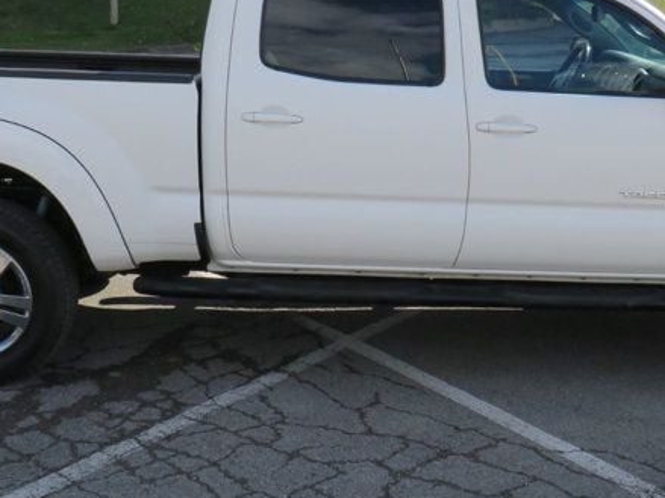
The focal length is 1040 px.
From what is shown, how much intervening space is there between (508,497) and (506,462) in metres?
0.29

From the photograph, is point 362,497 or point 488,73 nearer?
point 362,497

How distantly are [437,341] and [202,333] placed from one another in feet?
4.16

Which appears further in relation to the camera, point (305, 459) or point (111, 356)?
point (111, 356)

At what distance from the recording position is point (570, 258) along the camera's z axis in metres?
4.69

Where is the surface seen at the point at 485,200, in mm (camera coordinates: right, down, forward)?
(686, -219, 4627)

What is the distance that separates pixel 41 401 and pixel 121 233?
83cm

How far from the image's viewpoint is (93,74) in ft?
15.3

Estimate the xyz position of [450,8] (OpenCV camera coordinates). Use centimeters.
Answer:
(54, -110, 465)

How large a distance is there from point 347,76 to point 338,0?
14.7 inches

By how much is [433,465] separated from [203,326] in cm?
203

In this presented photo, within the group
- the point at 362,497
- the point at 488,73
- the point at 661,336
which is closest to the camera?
the point at 362,497

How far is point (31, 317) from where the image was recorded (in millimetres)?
4787

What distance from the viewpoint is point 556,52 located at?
4699 millimetres

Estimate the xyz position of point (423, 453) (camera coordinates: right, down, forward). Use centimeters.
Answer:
(37, 82, 425)

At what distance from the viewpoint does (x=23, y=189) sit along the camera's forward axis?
5001 mm

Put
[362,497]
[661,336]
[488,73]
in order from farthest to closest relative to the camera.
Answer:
[661,336] > [488,73] > [362,497]

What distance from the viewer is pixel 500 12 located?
469cm

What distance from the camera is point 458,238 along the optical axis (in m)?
4.67

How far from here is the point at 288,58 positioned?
15.4ft

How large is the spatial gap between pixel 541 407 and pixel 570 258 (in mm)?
686

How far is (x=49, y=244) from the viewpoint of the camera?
4.74 meters
